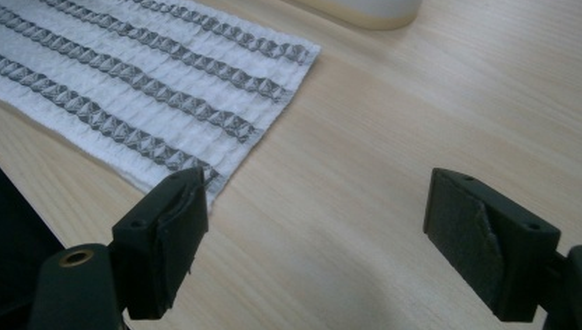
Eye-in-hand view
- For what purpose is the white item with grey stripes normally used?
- Wiping or drying things
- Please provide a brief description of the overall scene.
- A white towel with grey patterned stripes lies flat on a light wood-grain surface. Two dark gripper fingers extend into view from the lower left and lower right. The base of a pale, rounded object is partly visible at the top edge.
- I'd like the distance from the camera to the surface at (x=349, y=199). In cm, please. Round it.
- 15 centimetres
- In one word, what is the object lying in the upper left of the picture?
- Towel
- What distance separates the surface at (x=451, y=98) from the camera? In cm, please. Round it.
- 19 centimetres
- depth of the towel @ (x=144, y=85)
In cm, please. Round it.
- 19 centimetres
